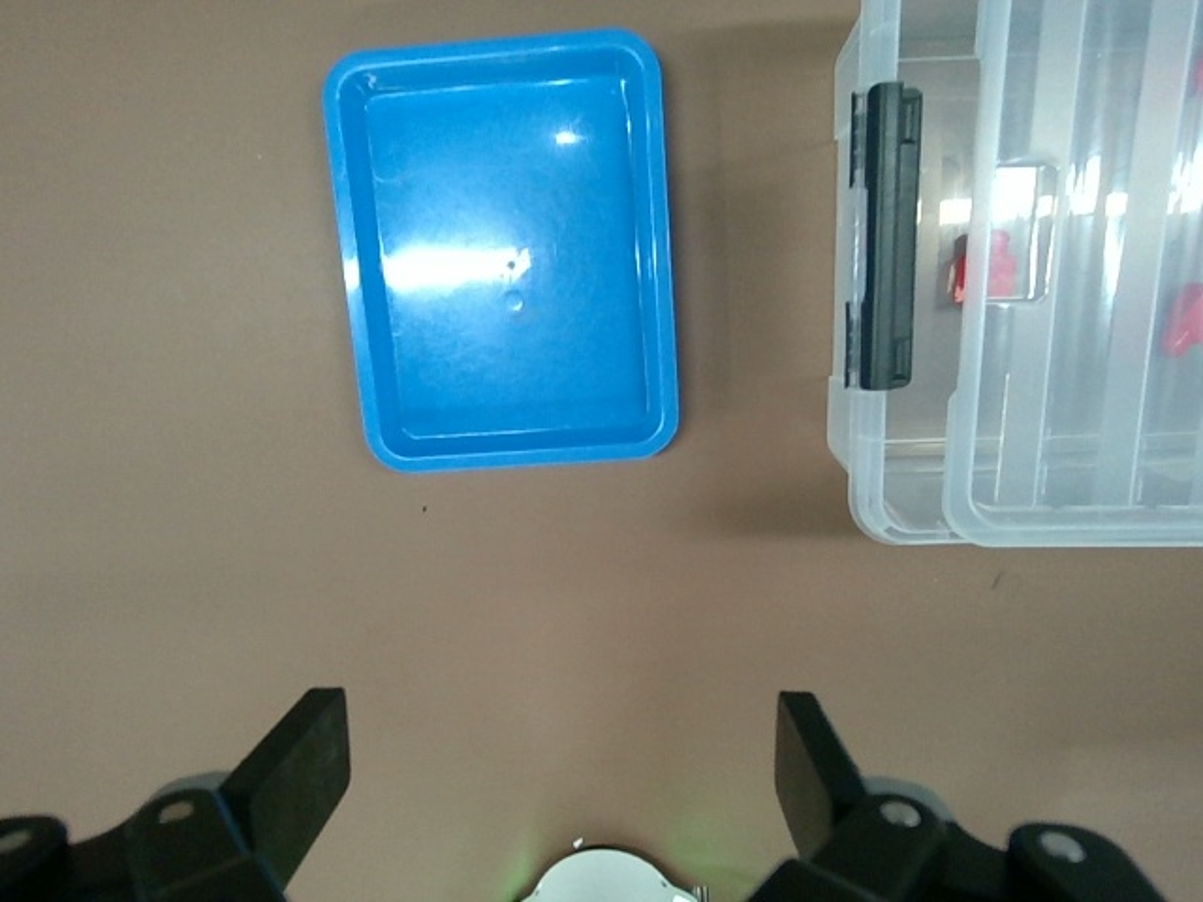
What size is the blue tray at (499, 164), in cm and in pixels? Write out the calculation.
Real size ≈ 33.1 cm
Edges: (489, 42), (521, 463)
Apparent size = √((521 - 489)² + (463 - 42)²) = 422 px
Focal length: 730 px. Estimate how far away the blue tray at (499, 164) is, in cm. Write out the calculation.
Depth = focal length · real size / apparent size = 730 · 33.1 / 422 = 57.3 cm
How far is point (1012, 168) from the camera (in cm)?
58.3
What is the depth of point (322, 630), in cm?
68.0
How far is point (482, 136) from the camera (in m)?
0.591
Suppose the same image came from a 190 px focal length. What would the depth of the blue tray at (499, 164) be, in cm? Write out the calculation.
Depth = focal length · real size / apparent size = 190 · 33.1 / 422 = 14.9 cm
